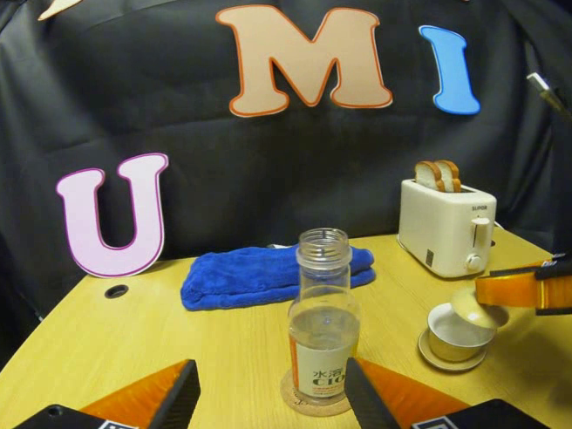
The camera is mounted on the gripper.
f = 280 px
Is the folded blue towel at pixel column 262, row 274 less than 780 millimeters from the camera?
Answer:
yes
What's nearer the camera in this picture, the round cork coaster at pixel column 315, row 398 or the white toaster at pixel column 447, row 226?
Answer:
Pretty sure it's the round cork coaster.
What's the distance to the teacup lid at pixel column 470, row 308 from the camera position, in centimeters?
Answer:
Estimated at 22.8 centimeters.
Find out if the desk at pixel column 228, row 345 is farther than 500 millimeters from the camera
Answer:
no
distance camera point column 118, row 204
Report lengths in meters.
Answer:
The depth is 0.534 meters.
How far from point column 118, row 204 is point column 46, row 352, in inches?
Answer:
My estimate is 15.1 inches.
